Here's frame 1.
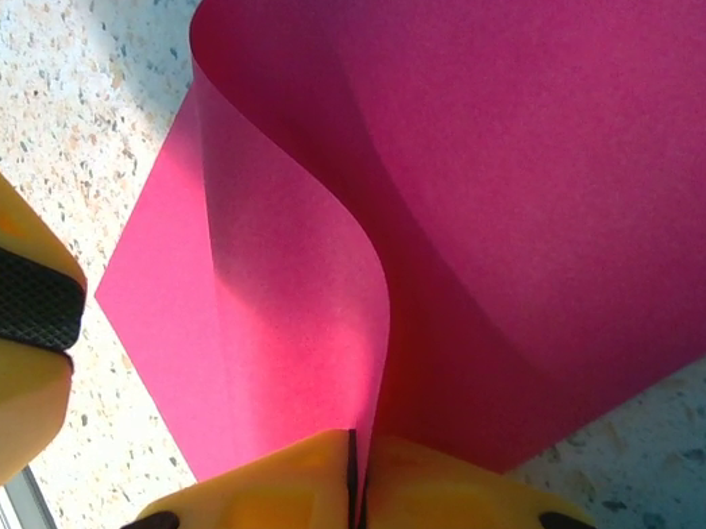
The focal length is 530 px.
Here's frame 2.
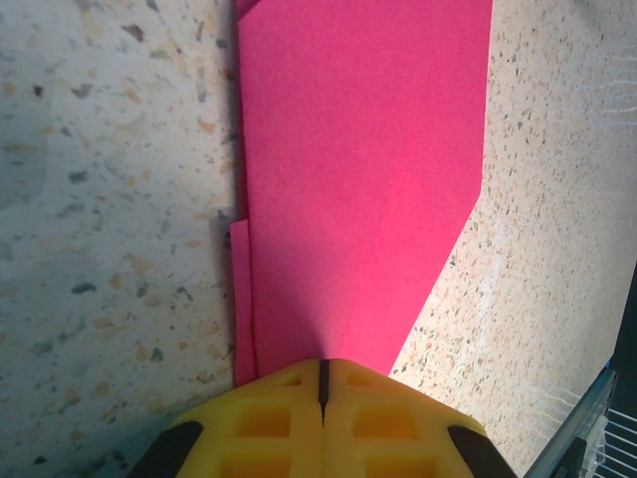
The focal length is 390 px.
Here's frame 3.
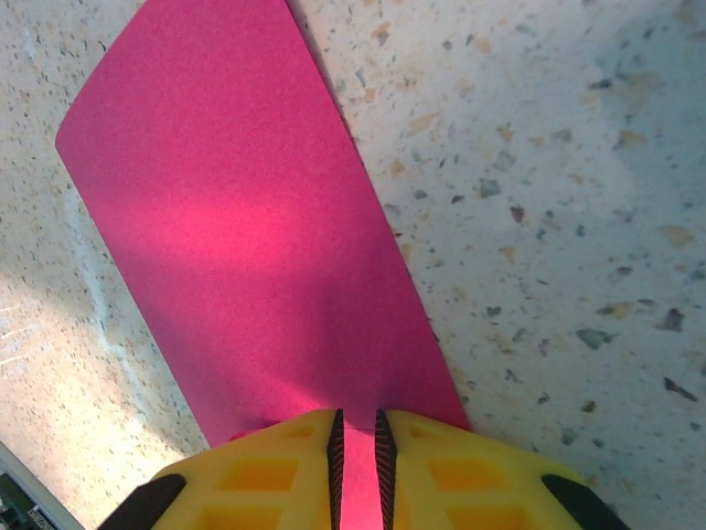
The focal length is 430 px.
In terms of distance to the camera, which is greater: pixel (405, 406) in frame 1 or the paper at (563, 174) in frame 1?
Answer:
Pixel (405, 406) in frame 1
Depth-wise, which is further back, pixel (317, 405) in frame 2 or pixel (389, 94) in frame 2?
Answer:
Pixel (389, 94) in frame 2
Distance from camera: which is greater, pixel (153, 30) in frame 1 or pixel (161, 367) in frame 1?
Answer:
Pixel (161, 367) in frame 1
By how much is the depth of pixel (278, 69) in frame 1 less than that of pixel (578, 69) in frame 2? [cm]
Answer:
9.7 centimetres
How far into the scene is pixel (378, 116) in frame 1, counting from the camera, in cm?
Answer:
8.4 centimetres
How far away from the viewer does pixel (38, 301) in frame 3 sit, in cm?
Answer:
20.2 centimetres
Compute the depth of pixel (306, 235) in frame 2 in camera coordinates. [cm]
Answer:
7.9 centimetres
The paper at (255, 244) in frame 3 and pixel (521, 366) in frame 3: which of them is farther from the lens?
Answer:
The paper at (255, 244) in frame 3
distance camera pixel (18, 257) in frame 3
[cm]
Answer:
19.9 centimetres
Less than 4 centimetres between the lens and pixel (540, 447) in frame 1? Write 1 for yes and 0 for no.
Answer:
0
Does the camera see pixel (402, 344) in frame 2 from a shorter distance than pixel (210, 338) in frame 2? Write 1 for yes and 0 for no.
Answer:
0
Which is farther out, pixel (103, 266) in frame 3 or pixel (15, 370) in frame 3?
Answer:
Pixel (15, 370) in frame 3
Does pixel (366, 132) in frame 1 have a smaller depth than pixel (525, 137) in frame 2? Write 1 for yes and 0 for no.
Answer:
1
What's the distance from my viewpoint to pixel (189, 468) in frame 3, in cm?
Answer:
6.4 centimetres
